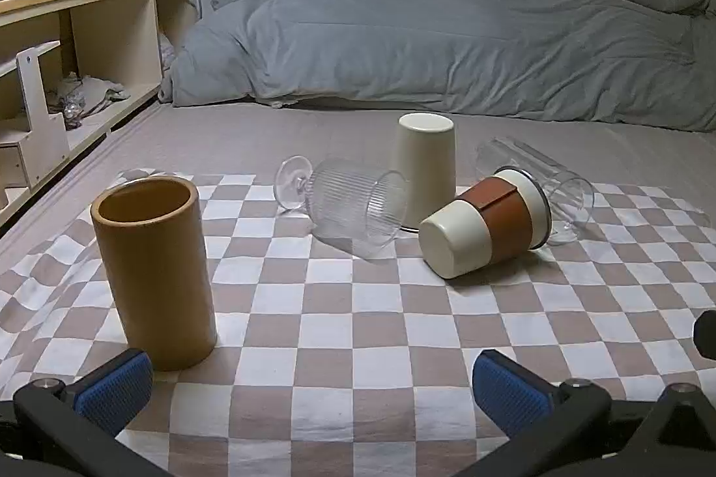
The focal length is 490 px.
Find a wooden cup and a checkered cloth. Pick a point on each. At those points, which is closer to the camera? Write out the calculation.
Wooden cup: at (144, 277), depth: about 27.9 cm
Checkered cloth: at (337, 374), depth: about 31.6 cm
Compare the depths: 27.9 < 31.6
Closer: wooden cup
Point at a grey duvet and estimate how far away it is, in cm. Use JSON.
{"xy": [419, 33], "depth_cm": 103.7}
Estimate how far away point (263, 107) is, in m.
1.051
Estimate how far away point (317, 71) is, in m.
1.021
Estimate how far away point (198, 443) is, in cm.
28.0
